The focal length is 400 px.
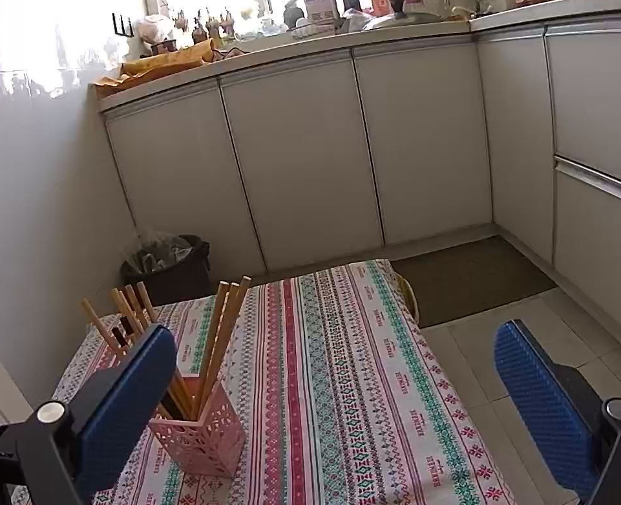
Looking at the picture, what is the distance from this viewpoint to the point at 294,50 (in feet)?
3.34

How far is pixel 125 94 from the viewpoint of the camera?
103.3 centimetres

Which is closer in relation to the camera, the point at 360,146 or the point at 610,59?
the point at 610,59

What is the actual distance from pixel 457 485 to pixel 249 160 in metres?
1.03

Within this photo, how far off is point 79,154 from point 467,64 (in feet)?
3.82

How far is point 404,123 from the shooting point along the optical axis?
112.8 cm

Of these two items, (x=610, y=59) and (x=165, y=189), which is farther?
(x=165, y=189)

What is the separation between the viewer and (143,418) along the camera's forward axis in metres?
0.09

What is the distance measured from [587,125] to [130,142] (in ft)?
4.02

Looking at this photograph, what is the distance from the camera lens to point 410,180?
120.4 cm

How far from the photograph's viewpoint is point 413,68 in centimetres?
105.7

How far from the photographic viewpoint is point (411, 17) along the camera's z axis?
3.650 feet

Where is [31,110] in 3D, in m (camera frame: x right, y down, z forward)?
(-0.661, -0.309, 0.721)

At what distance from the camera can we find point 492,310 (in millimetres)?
995

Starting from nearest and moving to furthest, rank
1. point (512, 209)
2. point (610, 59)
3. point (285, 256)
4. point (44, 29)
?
point (610, 59) → point (44, 29) → point (512, 209) → point (285, 256)

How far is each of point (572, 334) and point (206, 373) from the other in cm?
86.7

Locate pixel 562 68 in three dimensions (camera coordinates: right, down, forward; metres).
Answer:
(0.539, -0.385, 0.662)

